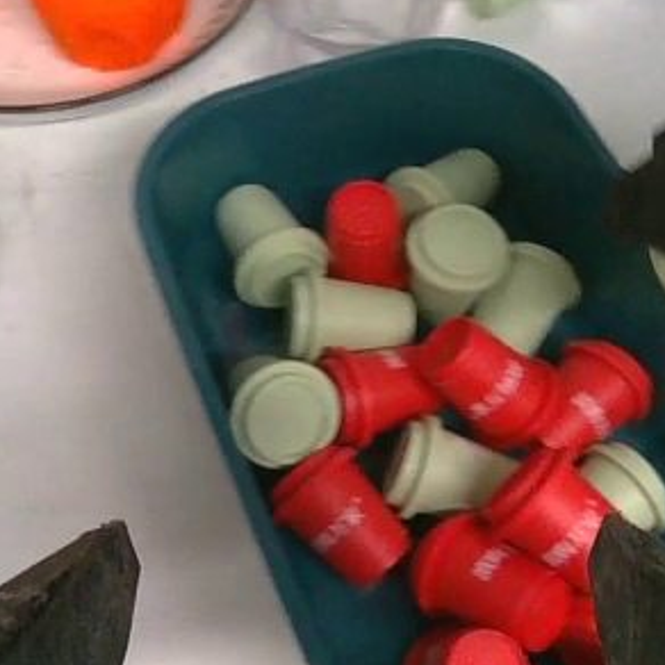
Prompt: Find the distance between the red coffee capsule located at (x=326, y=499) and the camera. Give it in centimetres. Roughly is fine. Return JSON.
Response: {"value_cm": 29}

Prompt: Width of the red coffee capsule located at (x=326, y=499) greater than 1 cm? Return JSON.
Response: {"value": true}

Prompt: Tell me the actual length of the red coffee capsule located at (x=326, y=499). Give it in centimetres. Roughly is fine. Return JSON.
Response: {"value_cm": 5}

